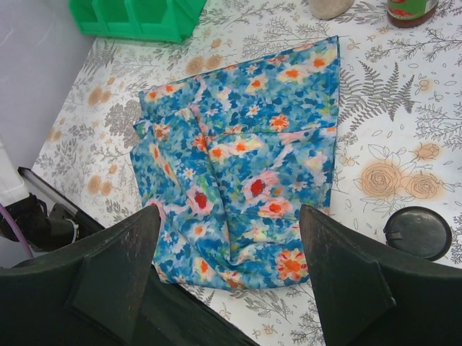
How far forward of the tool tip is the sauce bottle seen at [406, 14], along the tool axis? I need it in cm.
Approximately 27.8 centimetres.
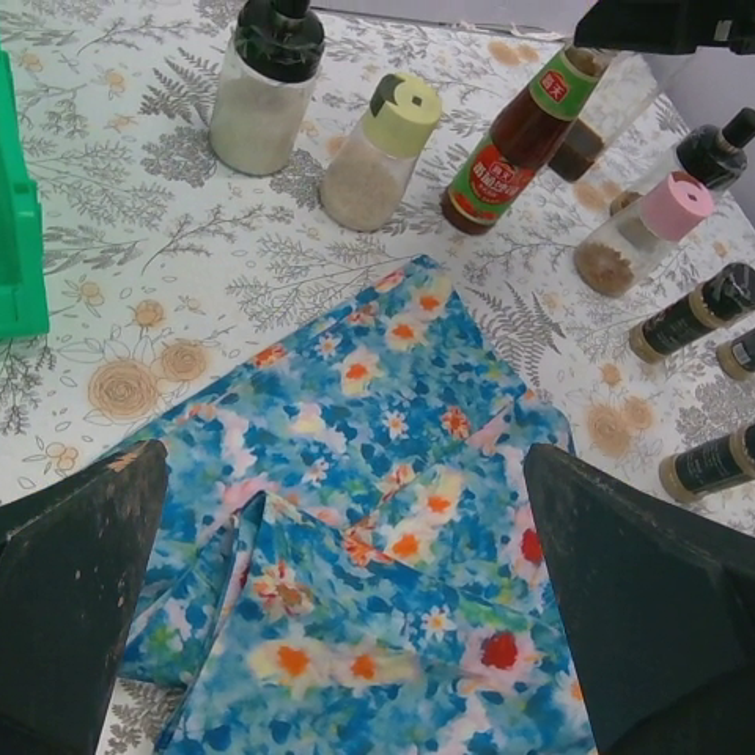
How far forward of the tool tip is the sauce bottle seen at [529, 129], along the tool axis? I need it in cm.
Approximately 34.3 centimetres.
